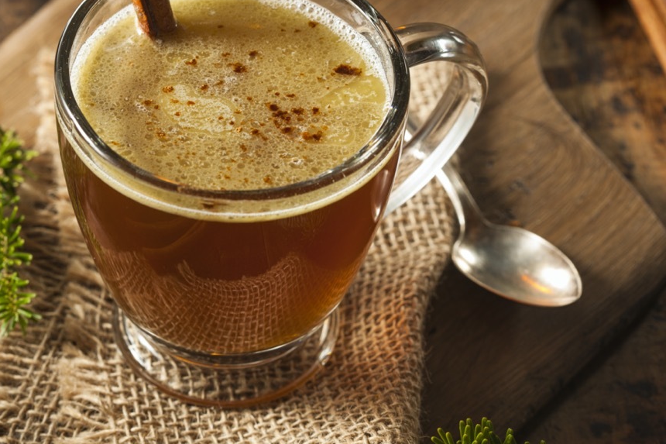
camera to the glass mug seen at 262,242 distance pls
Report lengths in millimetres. 343 mm
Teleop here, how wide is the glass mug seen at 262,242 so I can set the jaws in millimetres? 86 mm
